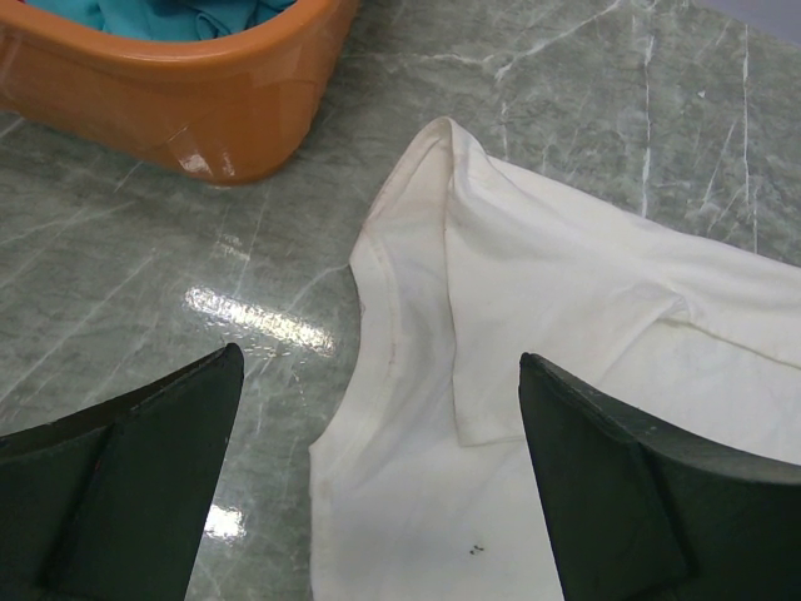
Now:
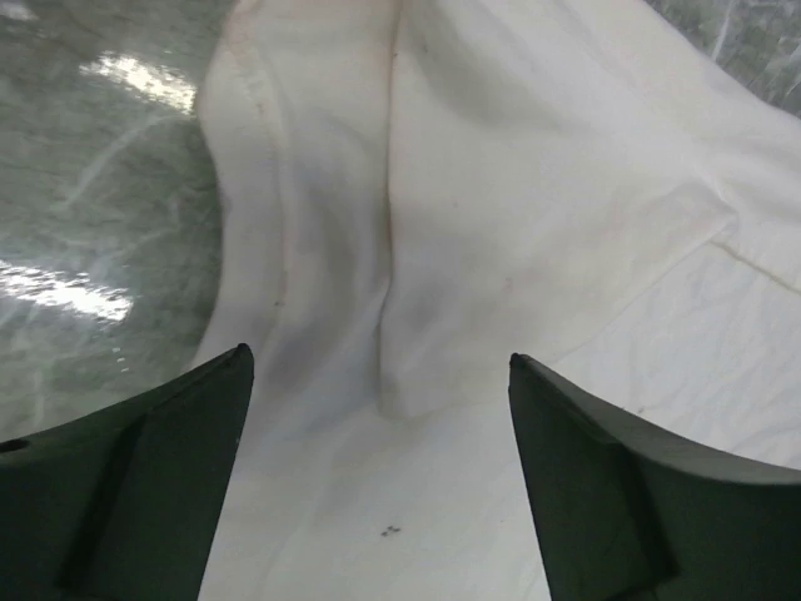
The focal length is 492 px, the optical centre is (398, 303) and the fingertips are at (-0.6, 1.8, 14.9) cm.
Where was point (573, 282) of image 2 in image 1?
[576, 346]
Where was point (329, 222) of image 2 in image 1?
[418, 316]
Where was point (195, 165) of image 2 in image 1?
[347, 291]
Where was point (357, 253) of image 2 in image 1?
[434, 332]
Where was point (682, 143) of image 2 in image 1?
[632, 260]
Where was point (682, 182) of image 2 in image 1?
[638, 281]
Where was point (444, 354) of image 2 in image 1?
[495, 398]
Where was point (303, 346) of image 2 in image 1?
[405, 391]
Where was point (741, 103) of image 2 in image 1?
[665, 235]
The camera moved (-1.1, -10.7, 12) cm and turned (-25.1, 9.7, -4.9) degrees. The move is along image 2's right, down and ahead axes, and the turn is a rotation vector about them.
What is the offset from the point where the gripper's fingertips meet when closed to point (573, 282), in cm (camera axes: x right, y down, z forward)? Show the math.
Same point in image 1: (576, 346)
Lens distortion: small
Without the rotation = (576, 346) rotated by (25.1, -9.7, 4.9) degrees = (497, 138)
Shift in y = 138 − 282 = -144 px
Pixels from centre = 138 − 303 = -165 px
Depth = (focal length × move down − pixels from centre × move ahead) / shift = (492 × (-10.7) − (-165) × 12) / (-144) = (-5264.4 − (-1980)) / (-144) = -3284.4 / (-144) = 22.8 cm
Right of the camera = (x − centre x) × depth / focal length = (573 − 398) × 22.8 / 492 = 8.1 cm
Down from the camera = (y − centre y) × depth / focal length = (282 − 303) × 22.8 / 492 = -1.0 cm
Offset = (right, down, depth) − fingertips = (8.1, -1.0, 22.8) − (-0.6, 1.8, 14.9) = (8.7, -2.8, 7.9) cm
Would closing now pinch that exact spot? no
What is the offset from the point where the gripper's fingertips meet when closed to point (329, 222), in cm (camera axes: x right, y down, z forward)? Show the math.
Same point in image 1: (418, 316)
Lens distortion: small
Without the rotation = (418, 316) rotated by (25.1, -9.7, 4.9) degrees = (340, 85)
Shift in y = 85 − 222 = -137 px
Pixels from centre = 85 − 303 = -218 px
Depth = (focal length × move down − pixels from centre × move ahead) / shift = (492 × (-10.7) − (-218) × 12) / (-137) = (-5264.4 − (-2616)) / (-137) = -2648.4 / (-137) = 19.3 cm
Right of the camera = (x − centre x) × depth / focal length = (329 − 398) × 19.3 / 492 = -2.7 cm
Down from the camera = (y − centre y) × depth / focal length = (222 − 303) × 19.3 / 492 = -3.2 cm
Offset = (right, down, depth) − fingertips = (-2.7, -3.2, 19.3) − (-0.6, 1.8, 14.9) = (-2.1, -5.0, 4.4) cm
Would closing now pinch that exact spot? no
